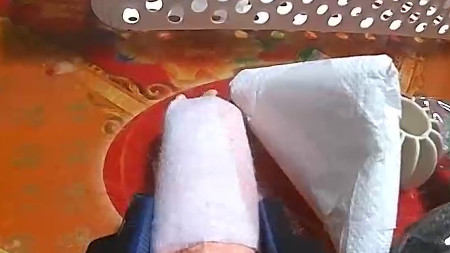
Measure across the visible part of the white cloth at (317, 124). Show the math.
Real size ≈ 6.1 cm
Opposite edges: (312, 61), (327, 232)
Apparent size = √((327 − 312)² + (232 − 61)²) = 172 px
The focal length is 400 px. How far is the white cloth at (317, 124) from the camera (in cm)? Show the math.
Distance = focal length × real size / apparent size = 400 × 6.1 / 172 = 14.2 cm
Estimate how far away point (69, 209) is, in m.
0.139
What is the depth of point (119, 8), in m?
0.192
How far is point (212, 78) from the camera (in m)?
0.201
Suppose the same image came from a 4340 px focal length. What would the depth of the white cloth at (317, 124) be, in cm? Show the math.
Distance = focal length × real size / apparent size = 4340 × 6.1 / 172 = 153.9 cm
